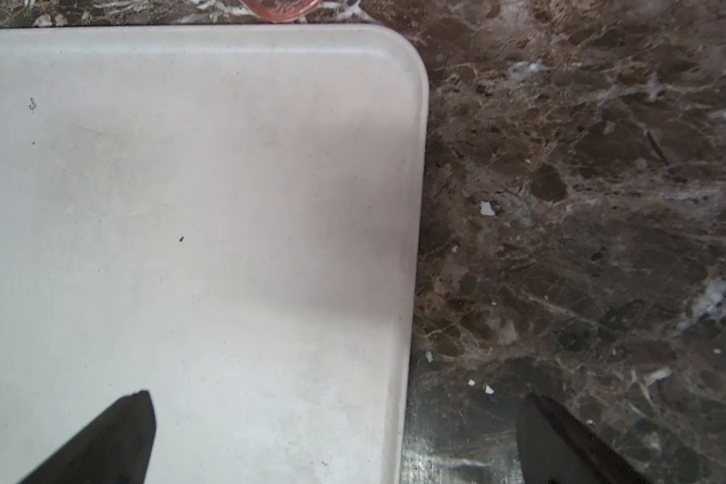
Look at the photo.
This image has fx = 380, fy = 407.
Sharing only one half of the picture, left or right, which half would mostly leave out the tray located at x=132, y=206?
right
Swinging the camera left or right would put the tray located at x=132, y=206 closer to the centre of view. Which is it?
left
